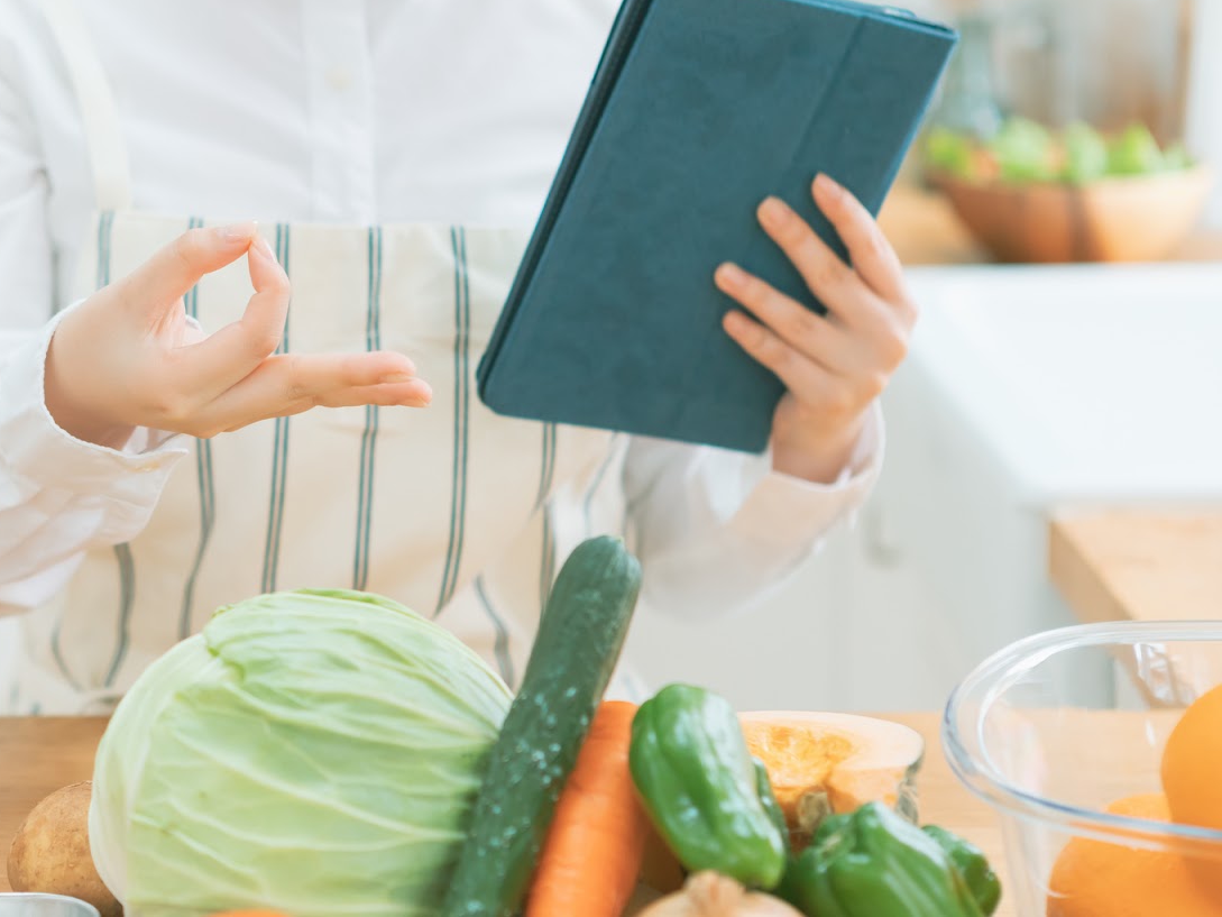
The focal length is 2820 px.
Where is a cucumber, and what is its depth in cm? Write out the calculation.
Position in the image: (544, 728)
Edge pixels: (472, 916), (616, 539)
Span in pixels = √((616 − 472)² + (916 − 539)²) = 404 px
Real span ≈ 14.4 cm
Distance = focal length × real span ÷ span in pixels = 2820 × 14.4 ÷ 404 = 100.5 cm
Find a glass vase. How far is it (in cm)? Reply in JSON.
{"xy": [1120, 26], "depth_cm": 237.4}
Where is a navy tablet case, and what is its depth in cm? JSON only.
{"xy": [698, 195], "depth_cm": 131.2}
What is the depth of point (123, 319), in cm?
118.3
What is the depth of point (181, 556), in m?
1.429
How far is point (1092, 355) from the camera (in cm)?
200.1
